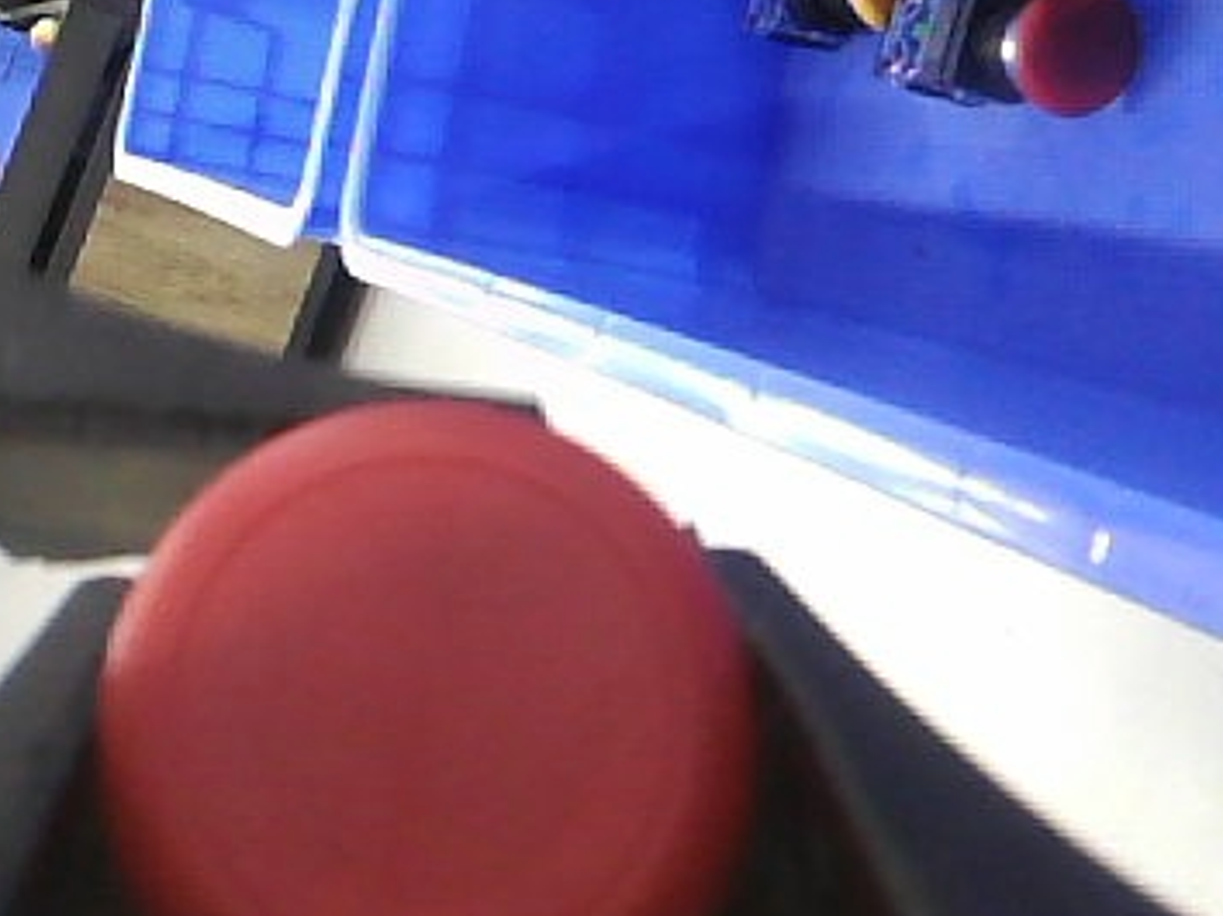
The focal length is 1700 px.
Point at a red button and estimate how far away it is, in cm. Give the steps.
Pixel: (433, 731)
Opposite edges: (101, 743), (754, 743)
Size in the image = 754 - 101 = 653 px
Physical size ~ 3.5 cm
Distance from the camera = focal length * physical size / size in the image = 1700 * 3.5 / 653 = 9.1 cm
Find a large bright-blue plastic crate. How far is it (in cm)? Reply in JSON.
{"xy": [240, 122], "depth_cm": 103.7}
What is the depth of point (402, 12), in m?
0.583
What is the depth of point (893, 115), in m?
0.569
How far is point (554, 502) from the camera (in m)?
0.101
